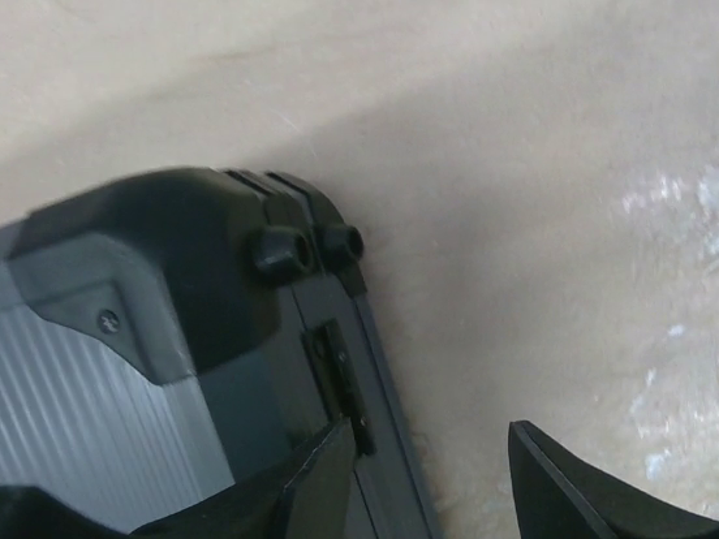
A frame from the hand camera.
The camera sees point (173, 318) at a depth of 134 mm.
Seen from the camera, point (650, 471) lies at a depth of 195 mm.
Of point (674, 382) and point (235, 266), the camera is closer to point (235, 266).
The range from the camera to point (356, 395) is 178 mm.
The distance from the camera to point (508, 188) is 199 mm.
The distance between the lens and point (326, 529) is 106 mm.
